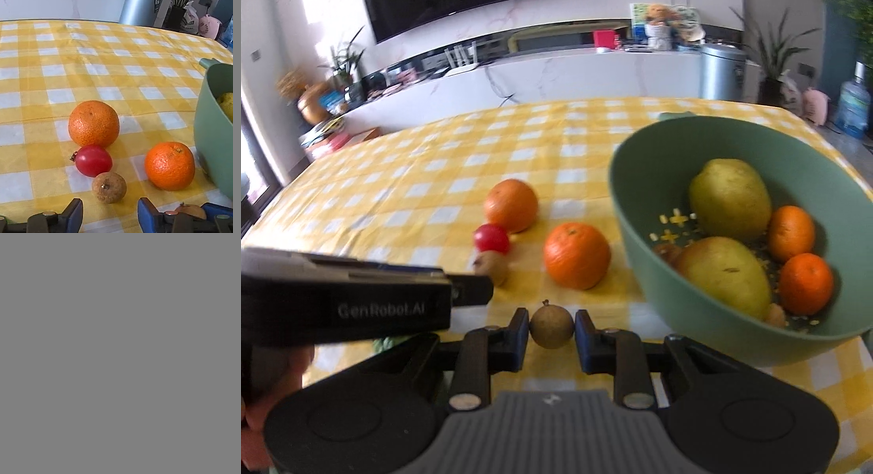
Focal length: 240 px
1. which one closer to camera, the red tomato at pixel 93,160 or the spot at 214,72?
the red tomato at pixel 93,160
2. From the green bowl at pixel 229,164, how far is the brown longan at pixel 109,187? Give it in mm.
about 105mm
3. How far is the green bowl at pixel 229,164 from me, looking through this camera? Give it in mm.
about 184mm
